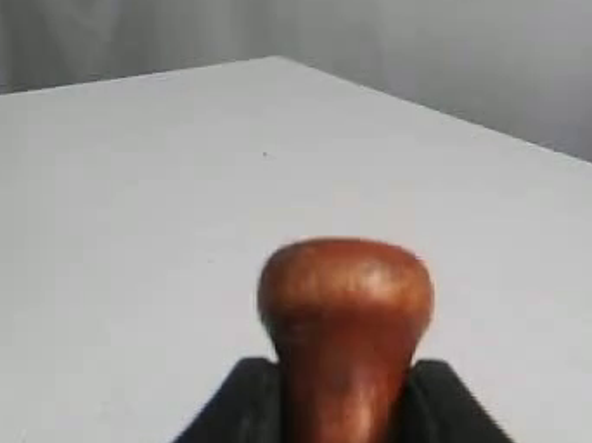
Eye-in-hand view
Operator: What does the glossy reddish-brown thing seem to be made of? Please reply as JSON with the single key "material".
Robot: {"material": "wood"}
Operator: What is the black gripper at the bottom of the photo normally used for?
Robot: It is normally used for grasping and holding objects.
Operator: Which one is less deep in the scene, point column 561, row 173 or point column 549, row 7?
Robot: point column 561, row 173
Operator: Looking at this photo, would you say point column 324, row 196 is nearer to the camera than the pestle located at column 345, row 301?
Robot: no
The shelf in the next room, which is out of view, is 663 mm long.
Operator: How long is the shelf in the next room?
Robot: The shelf in the next room is 663 mm long.
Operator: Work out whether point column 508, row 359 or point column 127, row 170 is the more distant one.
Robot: point column 127, row 170
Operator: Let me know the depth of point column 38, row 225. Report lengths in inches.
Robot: 23.6 inches
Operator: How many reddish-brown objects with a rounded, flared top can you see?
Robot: Just one.
